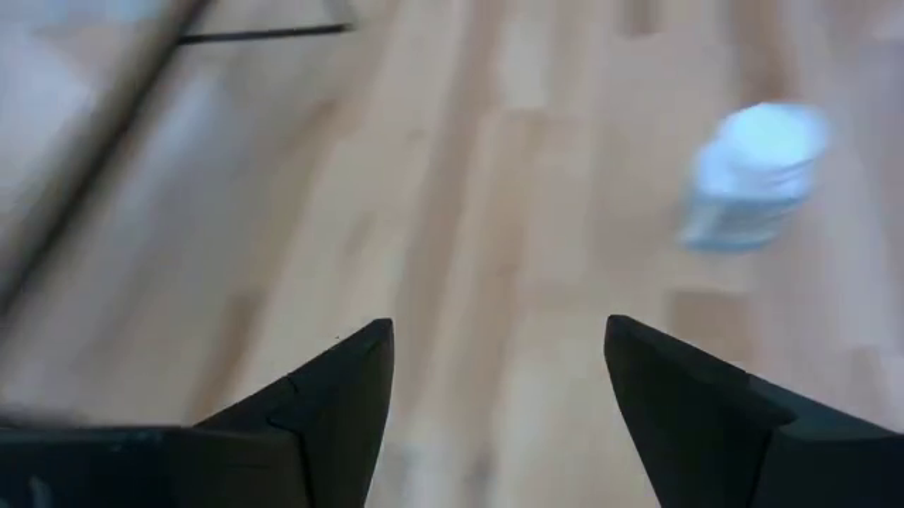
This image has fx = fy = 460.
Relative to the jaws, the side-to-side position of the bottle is 0.134 meters to the right.
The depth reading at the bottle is 0.222 meters.
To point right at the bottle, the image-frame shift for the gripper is up.
